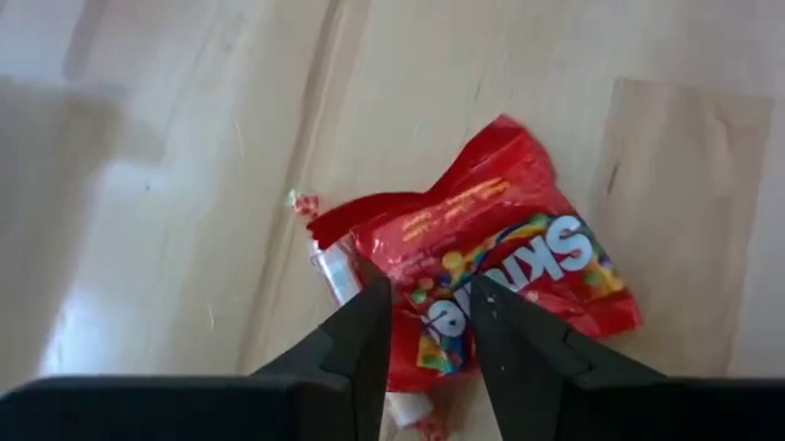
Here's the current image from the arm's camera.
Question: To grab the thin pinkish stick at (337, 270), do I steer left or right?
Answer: Left

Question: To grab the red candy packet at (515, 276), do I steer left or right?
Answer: Right

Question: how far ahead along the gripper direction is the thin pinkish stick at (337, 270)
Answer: 13 mm

